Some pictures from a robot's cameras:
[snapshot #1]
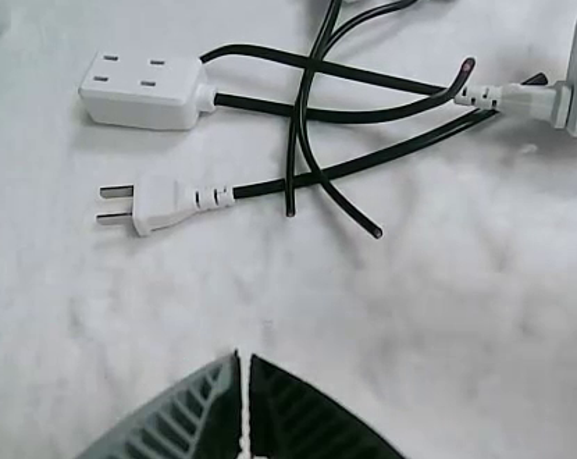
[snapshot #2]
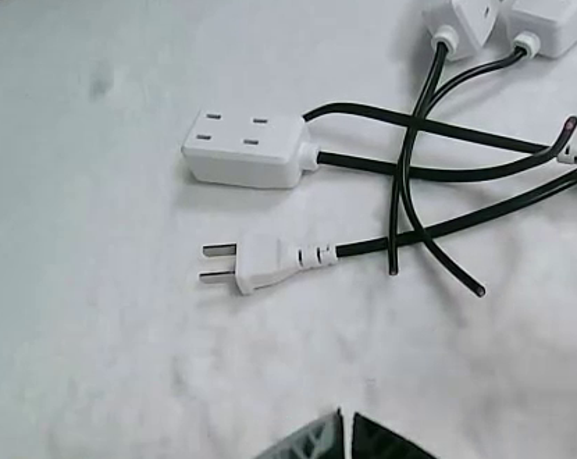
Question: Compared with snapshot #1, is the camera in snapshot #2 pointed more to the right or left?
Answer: Left.

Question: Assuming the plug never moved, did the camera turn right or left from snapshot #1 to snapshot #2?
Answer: Left.

